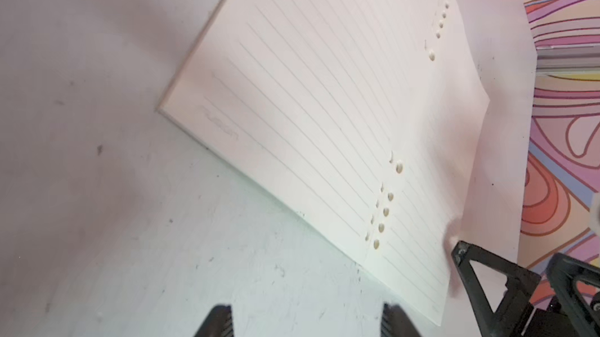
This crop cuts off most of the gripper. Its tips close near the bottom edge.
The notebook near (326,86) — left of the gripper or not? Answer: No
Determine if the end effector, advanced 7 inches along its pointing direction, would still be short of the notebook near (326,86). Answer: No
